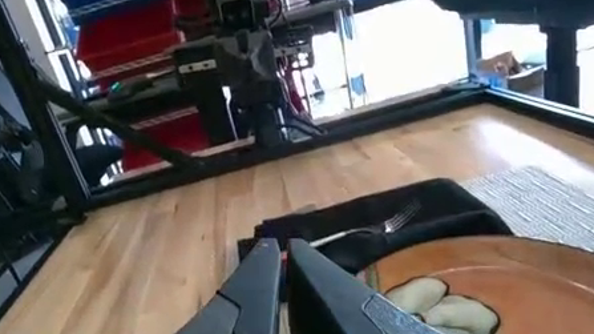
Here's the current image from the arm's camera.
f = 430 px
**How far is the spot at [363, 160] from where the picture was taken?
[A] 658 millimeters [B] 1049 millimeters**
A

**how far the spot at [589, 143] from the spot at [243, 220]
[A] 422 millimeters [B] 2023 millimeters [C] 924 millimeters**
A

**depth of the spot at [589, 143]
[A] 841 millimeters [B] 231 millimeters [C] 355 millimeters [D] 547 millimeters**
D

